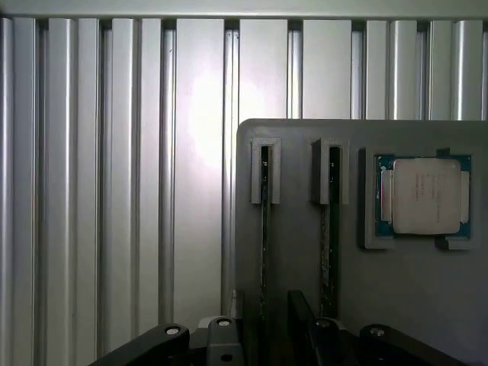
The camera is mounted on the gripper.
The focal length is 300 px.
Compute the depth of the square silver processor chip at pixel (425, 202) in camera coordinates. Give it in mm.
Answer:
about 165 millimeters
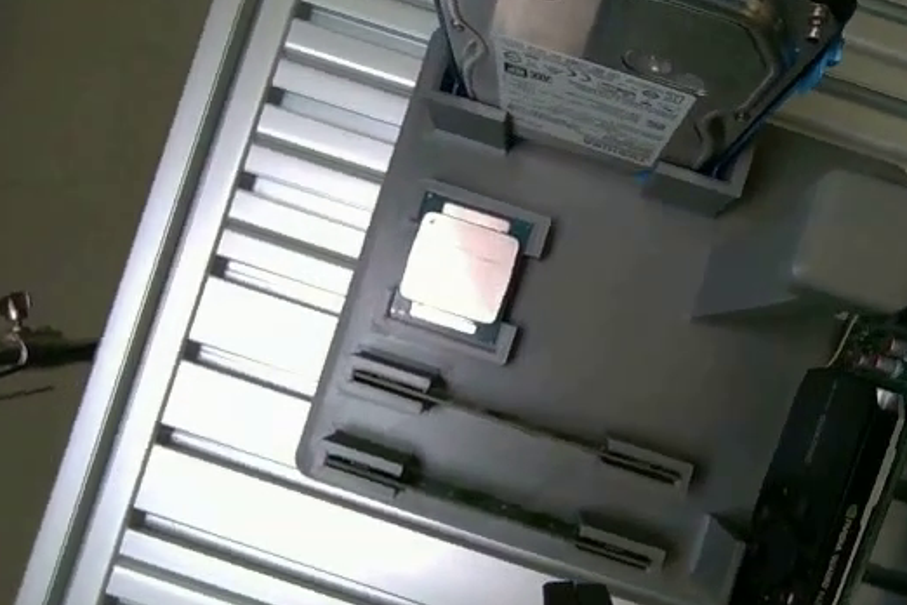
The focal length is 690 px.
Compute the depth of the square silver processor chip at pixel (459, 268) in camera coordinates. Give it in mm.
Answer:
about 282 millimeters
